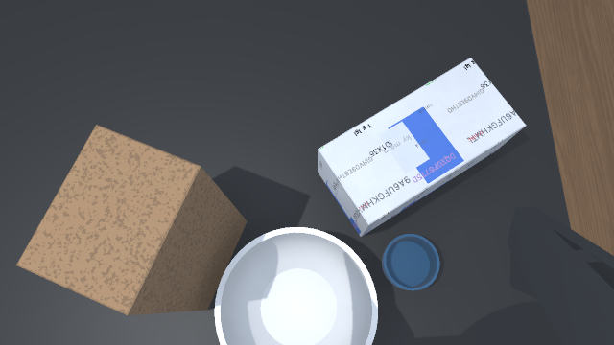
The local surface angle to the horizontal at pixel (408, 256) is 0°.
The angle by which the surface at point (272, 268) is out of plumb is 44°.
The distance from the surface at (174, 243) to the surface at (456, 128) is 206 mm.
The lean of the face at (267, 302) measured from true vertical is 90°.
